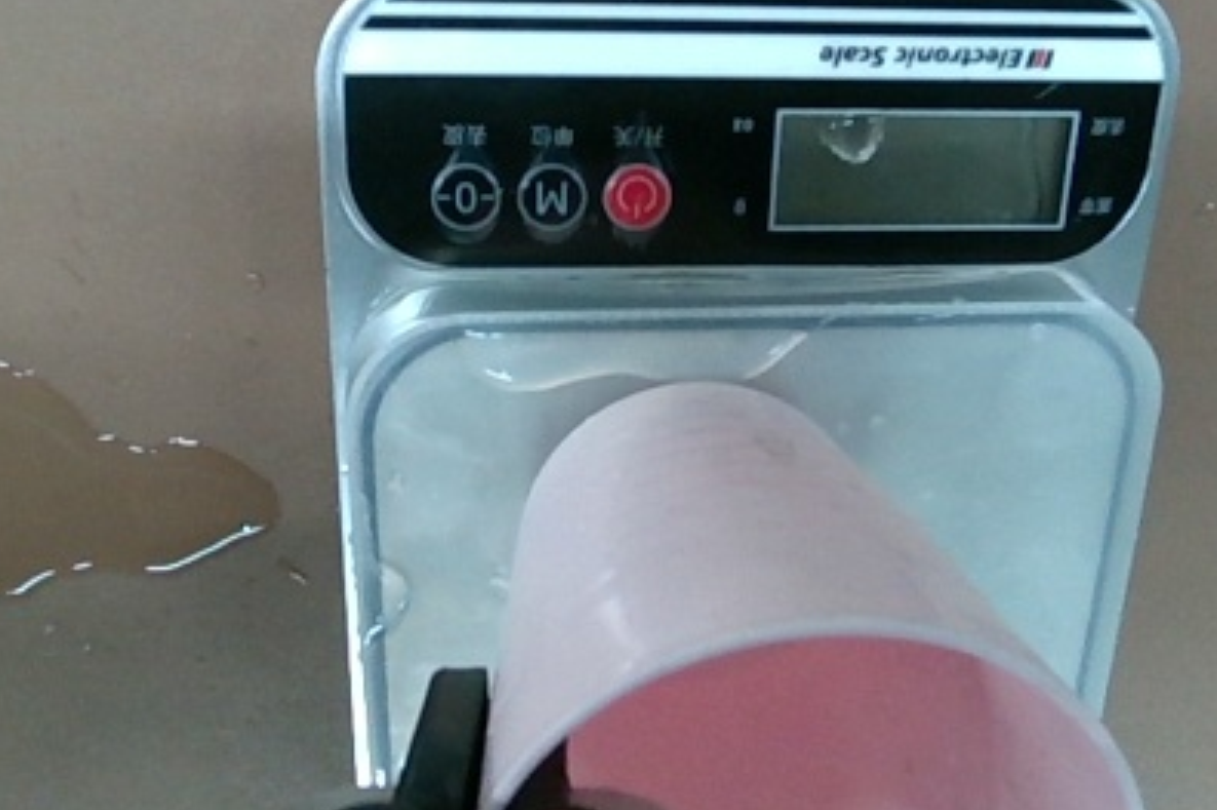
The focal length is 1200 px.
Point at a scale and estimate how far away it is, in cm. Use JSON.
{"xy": [845, 189], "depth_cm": 20.4}
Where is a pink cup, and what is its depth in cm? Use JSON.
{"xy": [716, 512], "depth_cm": 14.6}
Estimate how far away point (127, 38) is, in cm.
20.8
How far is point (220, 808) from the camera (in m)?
0.266
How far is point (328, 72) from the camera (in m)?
0.194
